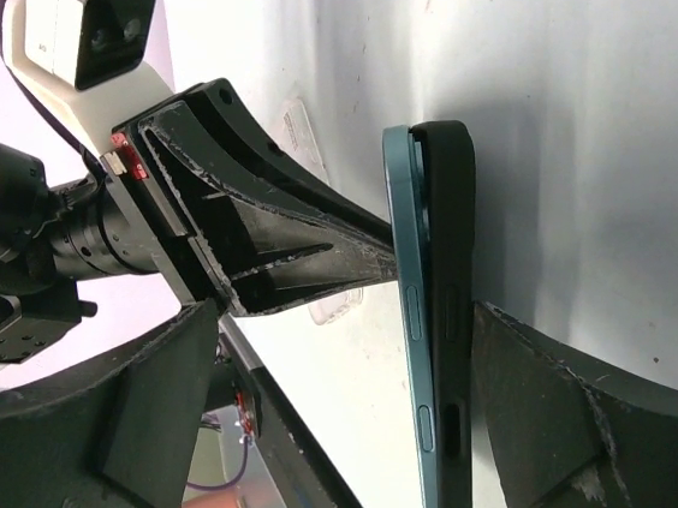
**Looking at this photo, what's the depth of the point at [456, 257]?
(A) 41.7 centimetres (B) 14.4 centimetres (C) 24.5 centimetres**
(B)

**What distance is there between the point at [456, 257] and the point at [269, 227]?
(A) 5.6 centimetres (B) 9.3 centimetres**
(B)

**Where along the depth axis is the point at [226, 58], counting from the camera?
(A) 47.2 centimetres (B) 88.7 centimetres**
(A)

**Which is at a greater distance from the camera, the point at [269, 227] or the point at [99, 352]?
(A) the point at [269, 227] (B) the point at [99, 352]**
(B)

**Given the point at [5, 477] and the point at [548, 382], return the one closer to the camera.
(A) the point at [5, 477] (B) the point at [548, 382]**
(A)

